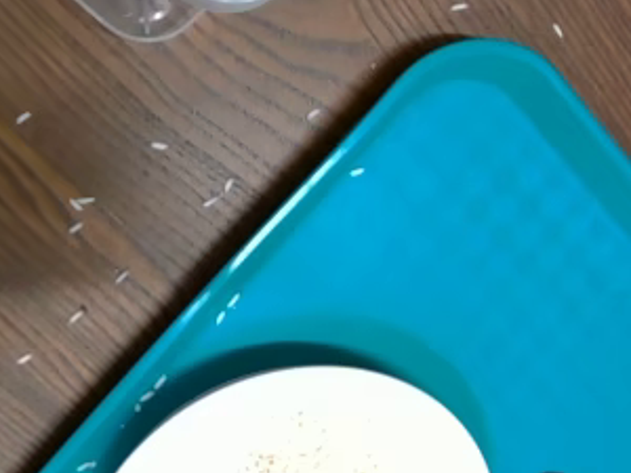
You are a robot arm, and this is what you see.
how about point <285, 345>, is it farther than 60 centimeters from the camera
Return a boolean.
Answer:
False
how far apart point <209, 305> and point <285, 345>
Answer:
4.0 centimeters
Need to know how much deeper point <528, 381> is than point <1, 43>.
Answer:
10.9 centimeters
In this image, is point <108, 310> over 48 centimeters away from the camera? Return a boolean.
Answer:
False
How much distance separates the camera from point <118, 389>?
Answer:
25.7 centimeters
